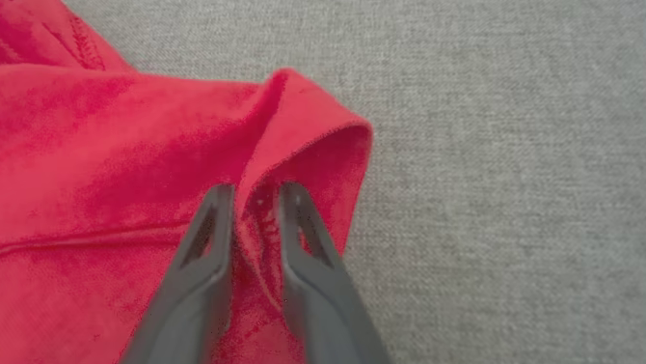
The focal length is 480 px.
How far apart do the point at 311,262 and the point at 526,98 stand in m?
0.077

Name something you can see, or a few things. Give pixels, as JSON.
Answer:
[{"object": "red hem", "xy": [311, 139]}]

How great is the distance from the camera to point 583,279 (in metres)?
0.100

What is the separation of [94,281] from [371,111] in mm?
80

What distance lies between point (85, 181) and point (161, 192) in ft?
0.057

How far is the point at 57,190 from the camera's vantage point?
0.104 meters

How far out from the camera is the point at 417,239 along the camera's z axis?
0.356 feet

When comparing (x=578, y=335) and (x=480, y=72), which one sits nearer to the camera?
(x=578, y=335)

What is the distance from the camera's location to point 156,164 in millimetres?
106

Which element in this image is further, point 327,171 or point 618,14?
point 618,14

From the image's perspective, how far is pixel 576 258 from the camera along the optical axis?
4.05 inches

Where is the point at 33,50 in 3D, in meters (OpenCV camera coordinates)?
(-0.088, -0.040, 0.137)

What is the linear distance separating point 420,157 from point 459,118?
0.015 metres

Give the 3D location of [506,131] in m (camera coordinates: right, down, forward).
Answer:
(0.044, -0.012, 0.120)

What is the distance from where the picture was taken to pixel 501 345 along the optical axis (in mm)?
96

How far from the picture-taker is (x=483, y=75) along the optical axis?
131mm

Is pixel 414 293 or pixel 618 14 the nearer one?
pixel 414 293

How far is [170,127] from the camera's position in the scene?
10.7cm
